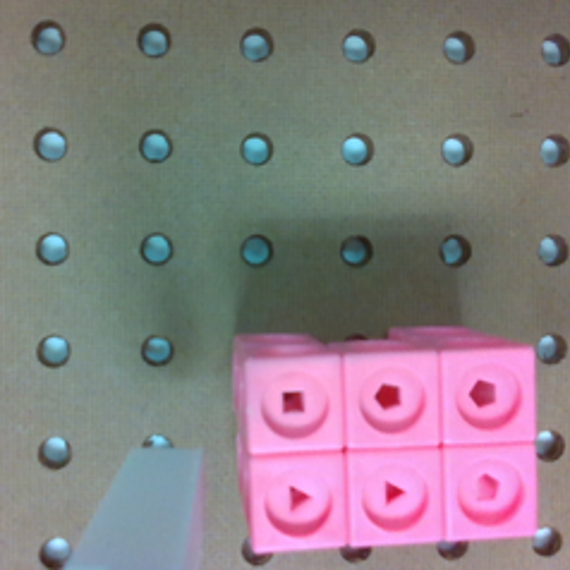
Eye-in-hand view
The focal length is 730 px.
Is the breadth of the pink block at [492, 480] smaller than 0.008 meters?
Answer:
no
